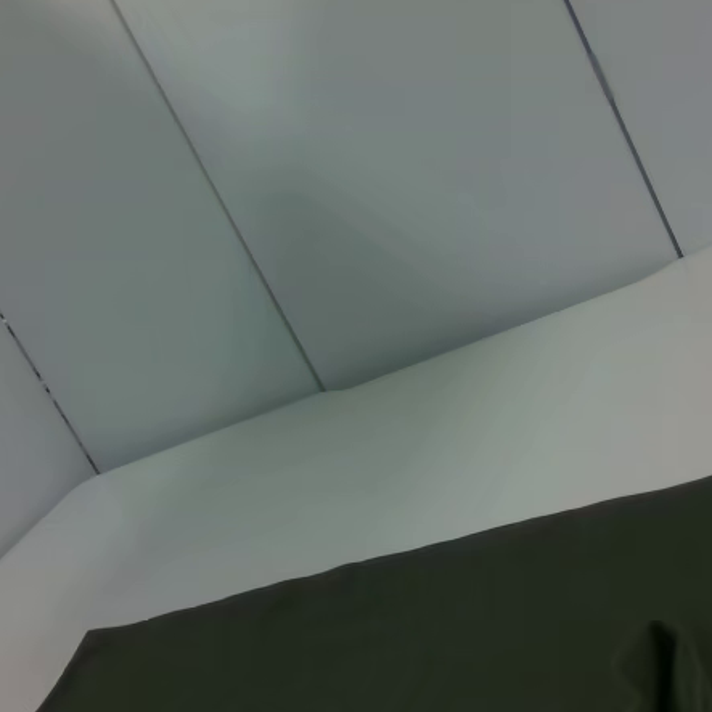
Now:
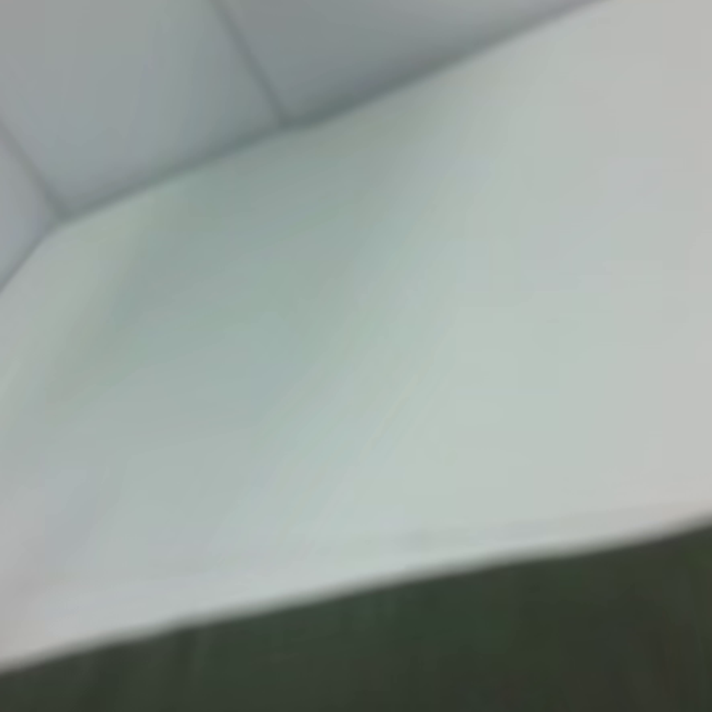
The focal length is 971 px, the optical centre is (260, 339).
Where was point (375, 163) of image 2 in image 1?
[411, 419]
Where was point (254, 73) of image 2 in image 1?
[296, 338]
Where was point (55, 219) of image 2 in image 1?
[86, 474]
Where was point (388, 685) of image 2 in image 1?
out of view
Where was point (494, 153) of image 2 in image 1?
[531, 409]
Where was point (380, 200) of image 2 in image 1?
[417, 450]
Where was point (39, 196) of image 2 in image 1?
[73, 450]
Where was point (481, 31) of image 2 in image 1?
[513, 309]
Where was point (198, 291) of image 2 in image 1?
[229, 535]
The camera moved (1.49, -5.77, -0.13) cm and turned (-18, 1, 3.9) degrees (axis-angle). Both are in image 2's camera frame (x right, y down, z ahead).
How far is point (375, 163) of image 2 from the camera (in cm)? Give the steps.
Same point in image 1: (411, 419)
Lens distortion: small
With the camera's turn undone = (411, 419) rotated by (18, -1, -3.9) degrees = (392, 100)
Parallax in y = 100 - 163 = -63 px
Pixels from centre = 100 - 339 = -239 px
Depth = (focal length * move down - pixels from centre * move ahead) / parallax = (971 * (-5.77) - (-239) * (-0.13)) / (-63) = (-5602.67 - 31.07) / (-63) = -5633.74 / (-63) = 89.4 cm
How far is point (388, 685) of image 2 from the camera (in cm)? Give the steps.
Same point in image 1: out of view, so can't triangulate
Estimated depth: about 42.8 cm
